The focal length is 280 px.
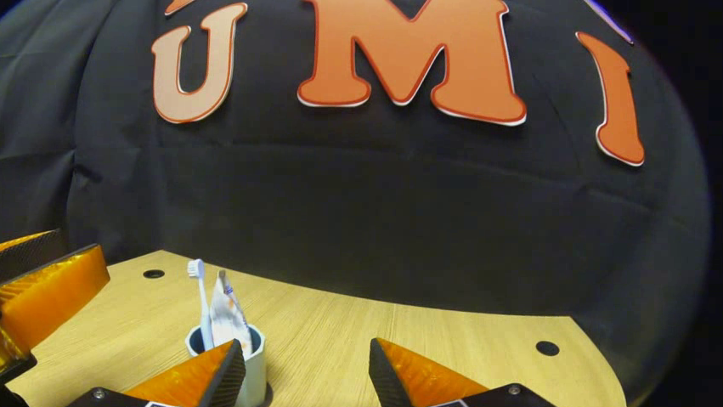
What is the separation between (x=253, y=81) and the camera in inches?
16.80

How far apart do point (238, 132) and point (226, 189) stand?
12.9 centimetres

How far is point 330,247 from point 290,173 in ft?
0.522

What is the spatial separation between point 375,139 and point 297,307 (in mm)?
330

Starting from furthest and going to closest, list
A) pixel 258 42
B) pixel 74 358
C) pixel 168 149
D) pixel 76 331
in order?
1. pixel 168 149
2. pixel 258 42
3. pixel 76 331
4. pixel 74 358

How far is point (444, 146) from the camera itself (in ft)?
1.299

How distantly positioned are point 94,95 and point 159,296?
0.587 m

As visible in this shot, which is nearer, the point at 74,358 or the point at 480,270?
the point at 74,358

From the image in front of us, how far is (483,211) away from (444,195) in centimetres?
6.8

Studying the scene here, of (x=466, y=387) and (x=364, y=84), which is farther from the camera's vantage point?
(x=364, y=84)

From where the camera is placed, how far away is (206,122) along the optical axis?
0.468m

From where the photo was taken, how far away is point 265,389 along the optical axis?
22.6cm

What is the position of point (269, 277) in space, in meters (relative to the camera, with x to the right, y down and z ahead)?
(-0.182, 0.166, 0.522)

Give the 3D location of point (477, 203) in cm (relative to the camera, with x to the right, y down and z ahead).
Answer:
(17.9, -0.7, 40.6)

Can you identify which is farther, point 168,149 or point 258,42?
point 168,149

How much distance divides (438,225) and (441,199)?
0.047 meters

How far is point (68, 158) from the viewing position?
0.376 metres

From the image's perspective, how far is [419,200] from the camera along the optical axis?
42.5 centimetres

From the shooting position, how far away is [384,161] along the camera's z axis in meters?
0.422

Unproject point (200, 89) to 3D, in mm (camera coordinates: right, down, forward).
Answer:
(-294, -276, 452)

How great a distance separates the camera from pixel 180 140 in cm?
49.2

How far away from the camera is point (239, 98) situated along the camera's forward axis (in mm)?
441

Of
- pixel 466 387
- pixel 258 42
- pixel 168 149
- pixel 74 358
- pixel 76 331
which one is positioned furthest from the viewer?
pixel 168 149
